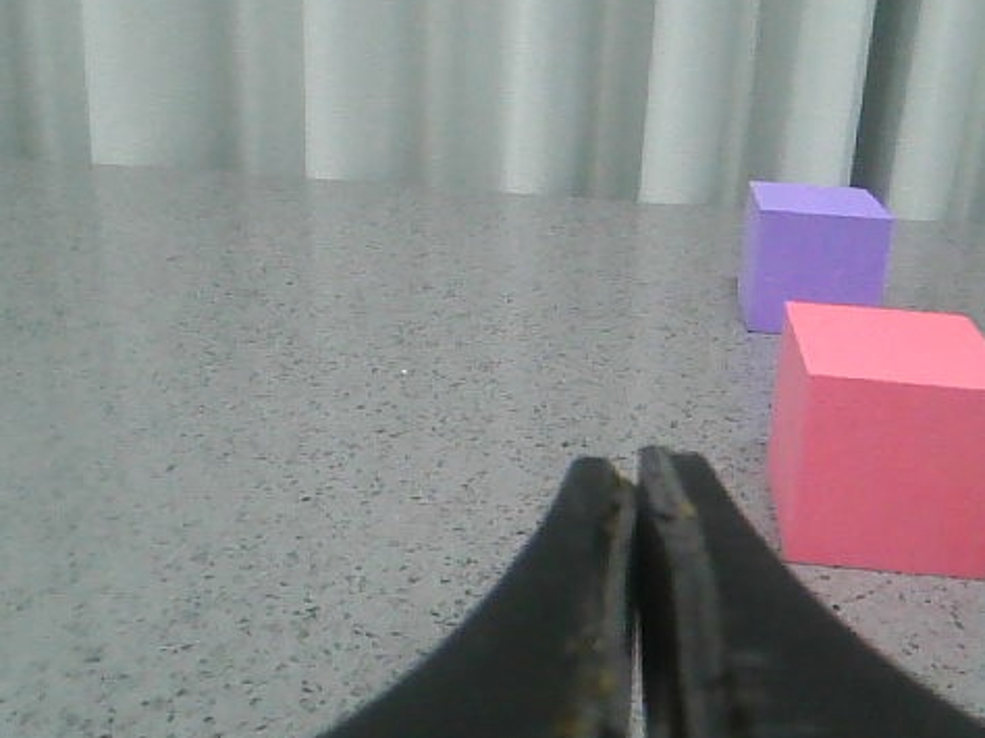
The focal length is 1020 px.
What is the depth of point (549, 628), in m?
0.080
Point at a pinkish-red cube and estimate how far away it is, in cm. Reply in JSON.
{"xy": [896, 400], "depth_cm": 28.1}
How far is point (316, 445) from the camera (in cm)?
34.6
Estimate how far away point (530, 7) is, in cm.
66.0
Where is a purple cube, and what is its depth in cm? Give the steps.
Position in the image: (813, 242)
Endpoints: (744, 255), (885, 265)
Size in pixels = sqrt((885 - 744)^2 + (265 - 255)^2) = 141 px
Physical size ≈ 6.5 cm
Depth = focal length * physical size / size in pixels = 1020 * 6.5 / 141 = 47.0 cm
